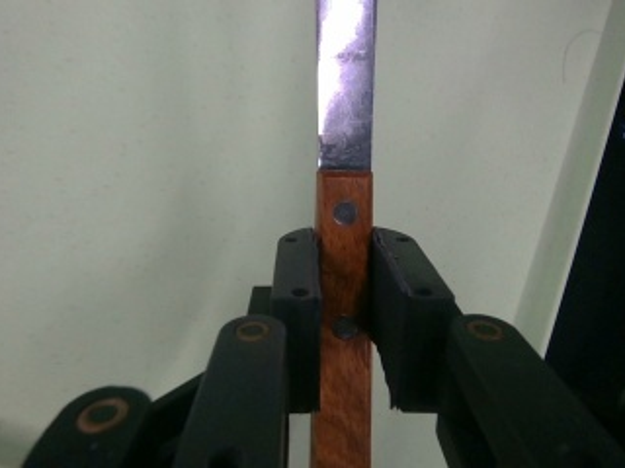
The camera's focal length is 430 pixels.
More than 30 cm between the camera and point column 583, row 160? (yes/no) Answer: No
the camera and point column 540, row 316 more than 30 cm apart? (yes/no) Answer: No
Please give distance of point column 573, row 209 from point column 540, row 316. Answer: 5.4 cm
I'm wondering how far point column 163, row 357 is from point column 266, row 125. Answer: 9.0 cm
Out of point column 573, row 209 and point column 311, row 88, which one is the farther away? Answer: Point column 573, row 209
